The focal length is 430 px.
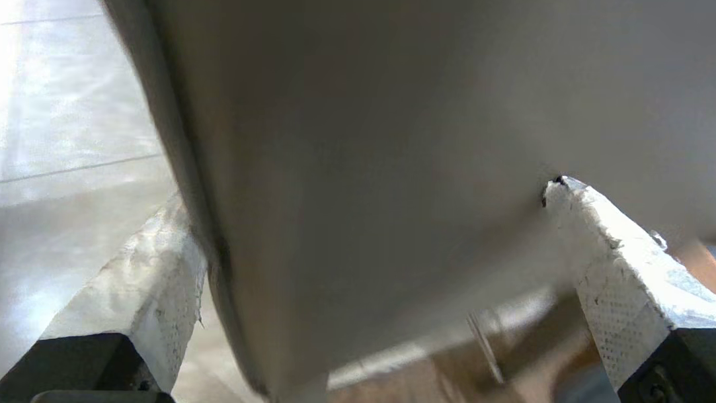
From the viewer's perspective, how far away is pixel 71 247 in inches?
32.60

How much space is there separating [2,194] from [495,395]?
107.0 cm

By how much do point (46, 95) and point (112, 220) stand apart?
0.46 m

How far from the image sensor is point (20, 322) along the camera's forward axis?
2.381ft

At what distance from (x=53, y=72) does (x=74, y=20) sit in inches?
10.02

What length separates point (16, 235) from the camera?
0.82 metres

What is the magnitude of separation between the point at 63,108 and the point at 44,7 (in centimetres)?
48.4

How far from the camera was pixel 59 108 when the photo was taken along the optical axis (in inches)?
41.33

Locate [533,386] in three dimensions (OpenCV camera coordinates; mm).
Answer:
(325, 343, 790)

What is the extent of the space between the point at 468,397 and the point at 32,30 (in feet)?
4.90

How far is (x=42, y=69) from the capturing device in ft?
3.69

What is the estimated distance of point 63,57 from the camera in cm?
116.6

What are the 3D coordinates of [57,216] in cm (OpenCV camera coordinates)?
(-62.3, 3.0, 86.6)

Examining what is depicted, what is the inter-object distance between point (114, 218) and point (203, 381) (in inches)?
15.88

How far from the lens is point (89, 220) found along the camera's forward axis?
0.87 meters

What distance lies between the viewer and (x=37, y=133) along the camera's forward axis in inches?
38.96

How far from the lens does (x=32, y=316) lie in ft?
2.41

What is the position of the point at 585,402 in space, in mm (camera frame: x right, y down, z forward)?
(379, 335, 707)
